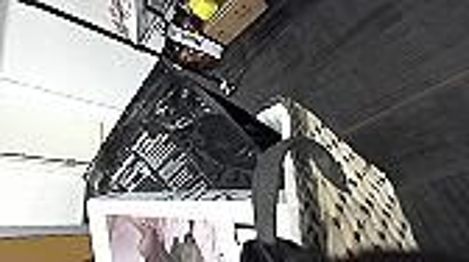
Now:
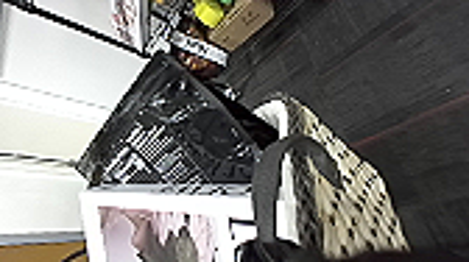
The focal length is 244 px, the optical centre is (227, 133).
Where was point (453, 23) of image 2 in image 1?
[436, 12]
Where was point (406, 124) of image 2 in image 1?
[394, 109]
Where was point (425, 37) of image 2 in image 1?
[411, 26]
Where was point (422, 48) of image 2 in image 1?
[408, 37]
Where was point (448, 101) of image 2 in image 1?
[433, 85]
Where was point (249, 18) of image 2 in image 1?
[244, 9]
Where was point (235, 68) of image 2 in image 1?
[230, 62]
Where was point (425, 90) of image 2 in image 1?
[411, 77]
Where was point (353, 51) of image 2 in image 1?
[343, 41]
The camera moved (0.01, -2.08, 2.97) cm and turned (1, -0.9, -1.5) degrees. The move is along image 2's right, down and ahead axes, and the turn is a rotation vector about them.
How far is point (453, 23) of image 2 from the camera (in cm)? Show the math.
In image 1: (436, 12)
Lens distortion: small
Corrected for the turn = (436, 12) rotated by (-1, 0.9, 1.5) degrees = (444, 21)
Disparity in x = 444 − 453 = -9 px, too small to triangulate
Estimated depth ≈ 72.4 cm
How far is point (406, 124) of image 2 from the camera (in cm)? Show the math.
In image 1: (394, 109)
Lens distortion: small
Corrected for the turn = (394, 109) rotated by (-1, 0.9, 1.5) degrees = (400, 118)
Disparity in x = 400 − 406 = -6 px, too small to triangulate
Estimated depth ≈ 77.1 cm
